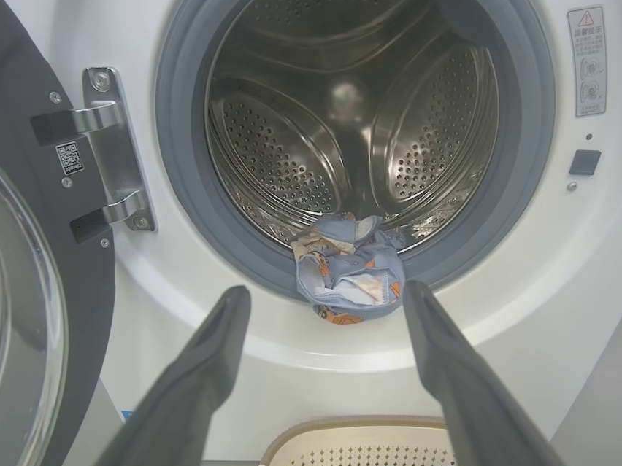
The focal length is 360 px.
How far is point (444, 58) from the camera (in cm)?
60.4
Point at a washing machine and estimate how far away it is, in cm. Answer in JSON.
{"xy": [130, 121], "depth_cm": 29.1}
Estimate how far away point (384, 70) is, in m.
0.604
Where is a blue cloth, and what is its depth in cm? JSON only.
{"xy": [351, 270], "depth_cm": 38.2}
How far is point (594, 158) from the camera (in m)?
0.311
